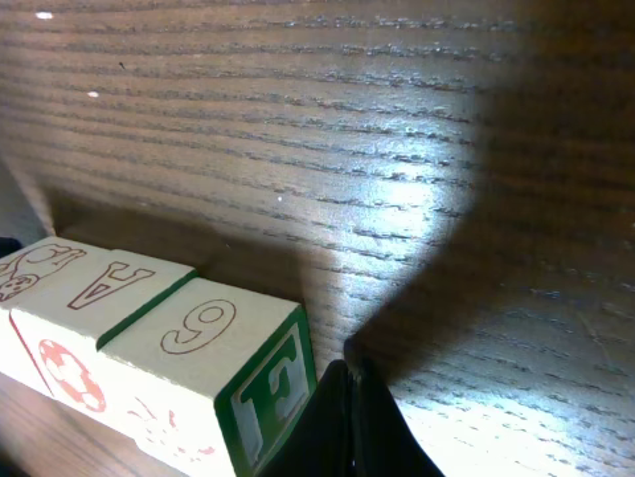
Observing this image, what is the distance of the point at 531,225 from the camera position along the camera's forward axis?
60mm

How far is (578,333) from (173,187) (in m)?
0.083

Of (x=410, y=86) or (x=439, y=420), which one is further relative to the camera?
(x=439, y=420)

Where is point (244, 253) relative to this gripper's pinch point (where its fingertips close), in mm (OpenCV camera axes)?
(-22, -31, 0)

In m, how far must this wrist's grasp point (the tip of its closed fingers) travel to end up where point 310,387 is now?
0.008

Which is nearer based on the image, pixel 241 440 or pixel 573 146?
pixel 573 146

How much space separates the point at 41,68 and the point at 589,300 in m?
0.119

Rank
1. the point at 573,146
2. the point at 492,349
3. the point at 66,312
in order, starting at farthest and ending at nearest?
1. the point at 66,312
2. the point at 492,349
3. the point at 573,146

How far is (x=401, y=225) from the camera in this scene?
72 millimetres

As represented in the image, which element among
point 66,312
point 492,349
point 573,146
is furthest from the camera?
point 66,312

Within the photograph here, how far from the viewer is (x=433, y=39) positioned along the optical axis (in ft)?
0.183

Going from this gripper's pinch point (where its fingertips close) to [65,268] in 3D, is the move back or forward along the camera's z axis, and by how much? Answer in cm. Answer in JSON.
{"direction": "forward", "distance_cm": 1.8}

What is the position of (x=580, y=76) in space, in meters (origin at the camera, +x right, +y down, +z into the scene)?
(0.032, -0.020, 0.049)

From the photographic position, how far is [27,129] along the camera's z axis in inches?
4.49

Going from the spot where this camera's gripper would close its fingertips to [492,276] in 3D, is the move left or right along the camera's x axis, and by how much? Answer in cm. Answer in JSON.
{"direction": "right", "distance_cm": 2.2}

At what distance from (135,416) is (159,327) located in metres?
0.020

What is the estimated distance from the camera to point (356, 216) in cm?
7.5

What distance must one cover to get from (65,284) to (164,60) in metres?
0.060

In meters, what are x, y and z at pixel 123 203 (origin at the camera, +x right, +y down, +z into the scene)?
(-0.047, -0.009, 0.108)

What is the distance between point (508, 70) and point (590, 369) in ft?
0.159

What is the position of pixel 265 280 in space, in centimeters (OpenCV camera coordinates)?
(-1.1, 0.9, 9.5)

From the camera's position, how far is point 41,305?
100mm

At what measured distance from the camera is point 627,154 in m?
0.050

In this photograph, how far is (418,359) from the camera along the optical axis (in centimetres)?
8.4

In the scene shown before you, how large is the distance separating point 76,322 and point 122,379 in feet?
0.054

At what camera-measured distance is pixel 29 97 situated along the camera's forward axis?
0.351 feet

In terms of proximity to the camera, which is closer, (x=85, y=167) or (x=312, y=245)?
(x=312, y=245)
